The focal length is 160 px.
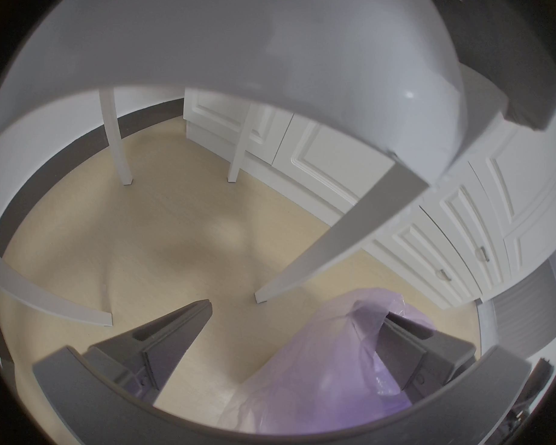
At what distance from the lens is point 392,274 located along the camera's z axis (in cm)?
54.0

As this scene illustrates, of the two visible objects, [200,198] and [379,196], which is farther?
[200,198]

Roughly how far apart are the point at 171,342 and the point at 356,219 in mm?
129

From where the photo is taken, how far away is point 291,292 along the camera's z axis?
361 millimetres

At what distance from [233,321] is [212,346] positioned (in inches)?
2.58

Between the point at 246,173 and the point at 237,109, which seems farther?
the point at 246,173

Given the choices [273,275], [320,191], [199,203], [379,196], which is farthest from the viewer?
[320,191]

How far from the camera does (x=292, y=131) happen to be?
38.0cm

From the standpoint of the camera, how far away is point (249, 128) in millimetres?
354

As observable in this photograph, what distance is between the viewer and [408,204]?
0.238 feet

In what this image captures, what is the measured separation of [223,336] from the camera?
0.25 metres

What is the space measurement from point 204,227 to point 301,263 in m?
0.30

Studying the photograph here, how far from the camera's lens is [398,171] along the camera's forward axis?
0.07 metres

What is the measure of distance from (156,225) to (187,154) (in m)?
0.31

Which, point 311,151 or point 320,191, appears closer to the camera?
point 311,151

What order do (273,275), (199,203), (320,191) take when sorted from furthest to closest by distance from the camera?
(320,191) > (199,203) > (273,275)

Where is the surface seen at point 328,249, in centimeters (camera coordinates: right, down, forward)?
(4.3, 2.3, 13.0)

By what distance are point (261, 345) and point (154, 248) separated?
0.32 meters

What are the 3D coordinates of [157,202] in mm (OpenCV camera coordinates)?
(-324, -55, 358)

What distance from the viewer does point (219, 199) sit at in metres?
0.44

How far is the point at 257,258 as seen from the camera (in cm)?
38.2

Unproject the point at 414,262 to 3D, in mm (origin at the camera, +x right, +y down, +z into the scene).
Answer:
(513, 150, 458)

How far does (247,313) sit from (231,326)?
4.3cm
